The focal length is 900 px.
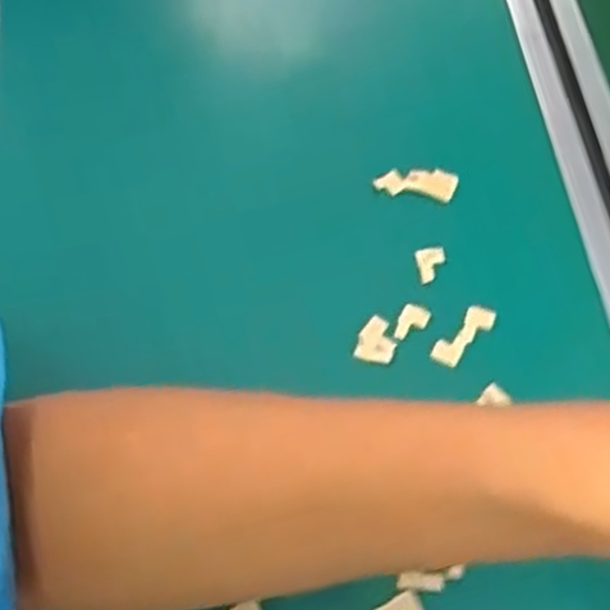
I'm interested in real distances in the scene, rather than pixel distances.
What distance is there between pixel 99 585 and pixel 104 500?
0.037 meters

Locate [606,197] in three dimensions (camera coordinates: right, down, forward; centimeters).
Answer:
(19.1, -6.8, 55.5)

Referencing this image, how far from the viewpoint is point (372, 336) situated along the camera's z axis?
0.430 m

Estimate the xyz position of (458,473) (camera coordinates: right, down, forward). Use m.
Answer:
(0.043, 0.046, 0.250)

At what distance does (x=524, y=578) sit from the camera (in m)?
0.380

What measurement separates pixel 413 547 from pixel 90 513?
0.111 m

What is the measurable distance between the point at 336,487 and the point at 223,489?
41 millimetres

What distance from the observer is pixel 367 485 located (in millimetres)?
268

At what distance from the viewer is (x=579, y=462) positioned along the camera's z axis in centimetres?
23.7

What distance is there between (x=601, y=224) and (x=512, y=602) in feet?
0.894

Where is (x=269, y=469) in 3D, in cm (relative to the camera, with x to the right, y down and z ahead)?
(-1.0, 5.0, 28.7)

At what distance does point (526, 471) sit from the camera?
0.790 feet

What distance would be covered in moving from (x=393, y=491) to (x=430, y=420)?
0.076 feet

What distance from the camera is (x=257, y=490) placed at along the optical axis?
0.292 metres

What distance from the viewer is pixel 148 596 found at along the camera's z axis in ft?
1.071

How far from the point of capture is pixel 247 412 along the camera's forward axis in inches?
11.66

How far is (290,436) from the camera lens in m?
0.286
